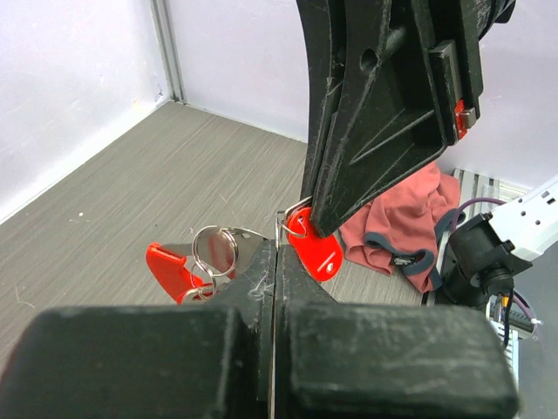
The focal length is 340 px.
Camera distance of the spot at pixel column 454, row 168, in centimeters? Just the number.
73.3
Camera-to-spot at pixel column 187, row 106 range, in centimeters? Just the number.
87.4
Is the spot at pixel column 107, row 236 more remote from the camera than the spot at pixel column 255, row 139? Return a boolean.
false
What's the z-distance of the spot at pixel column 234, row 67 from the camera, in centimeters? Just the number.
79.9
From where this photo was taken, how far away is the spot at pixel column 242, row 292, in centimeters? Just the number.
8.9
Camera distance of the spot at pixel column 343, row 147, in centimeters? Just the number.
15.2
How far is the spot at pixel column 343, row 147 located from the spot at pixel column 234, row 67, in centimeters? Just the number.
72.9
